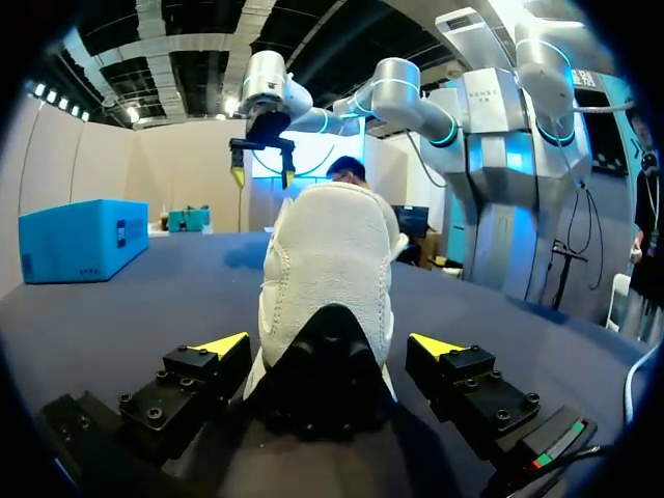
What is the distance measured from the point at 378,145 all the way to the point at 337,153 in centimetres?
105.0

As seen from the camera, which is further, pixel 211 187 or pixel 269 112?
pixel 211 187

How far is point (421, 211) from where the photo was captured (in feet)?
7.623

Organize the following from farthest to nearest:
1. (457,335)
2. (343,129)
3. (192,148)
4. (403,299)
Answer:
(192,148), (343,129), (403,299), (457,335)

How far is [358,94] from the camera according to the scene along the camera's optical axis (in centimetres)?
58.9

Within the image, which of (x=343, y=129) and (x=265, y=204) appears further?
(x=265, y=204)

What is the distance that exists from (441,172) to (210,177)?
2.177m

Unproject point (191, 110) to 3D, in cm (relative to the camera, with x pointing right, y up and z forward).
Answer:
(-351.5, 363.7, 382.1)

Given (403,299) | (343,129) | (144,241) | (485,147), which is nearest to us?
(403,299)

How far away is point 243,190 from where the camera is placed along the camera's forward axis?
2.117m

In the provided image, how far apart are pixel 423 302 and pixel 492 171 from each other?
442mm

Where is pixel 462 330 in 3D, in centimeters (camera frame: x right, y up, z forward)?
(14.7, -8.5, 20.3)

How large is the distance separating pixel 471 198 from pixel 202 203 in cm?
231.3

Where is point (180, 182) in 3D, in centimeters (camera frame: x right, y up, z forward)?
(-160.9, 77.2, 185.5)

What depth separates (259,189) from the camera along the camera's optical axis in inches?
82.36

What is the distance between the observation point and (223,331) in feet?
0.600

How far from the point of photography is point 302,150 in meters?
1.858

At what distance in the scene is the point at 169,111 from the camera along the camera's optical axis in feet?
11.806

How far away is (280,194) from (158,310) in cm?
209.1

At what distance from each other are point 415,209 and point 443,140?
1938 mm

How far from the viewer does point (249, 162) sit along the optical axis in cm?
201.9

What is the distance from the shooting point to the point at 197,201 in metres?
1.970

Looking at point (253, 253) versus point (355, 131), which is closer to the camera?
point (253, 253)
